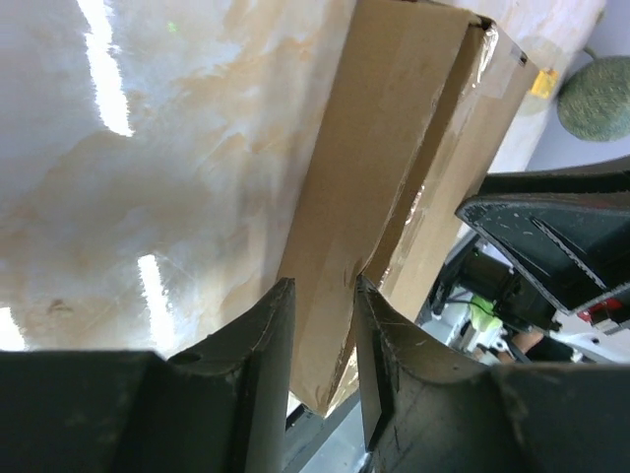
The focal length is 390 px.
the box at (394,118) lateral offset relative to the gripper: 0.025 metres to the right.
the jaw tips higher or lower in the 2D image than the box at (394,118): Lower.
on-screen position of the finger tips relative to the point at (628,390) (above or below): Above.
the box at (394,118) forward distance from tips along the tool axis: 0.039 metres.
